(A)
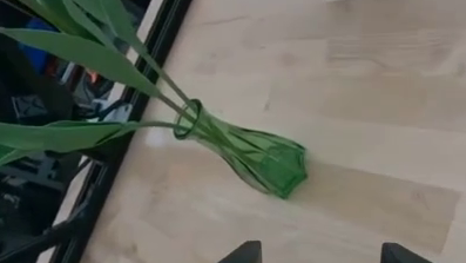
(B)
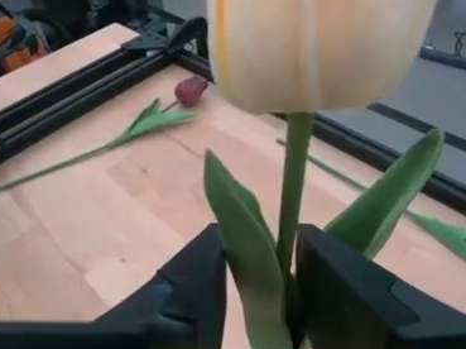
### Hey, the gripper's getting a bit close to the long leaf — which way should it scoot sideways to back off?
Left

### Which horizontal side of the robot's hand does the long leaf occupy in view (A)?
Left

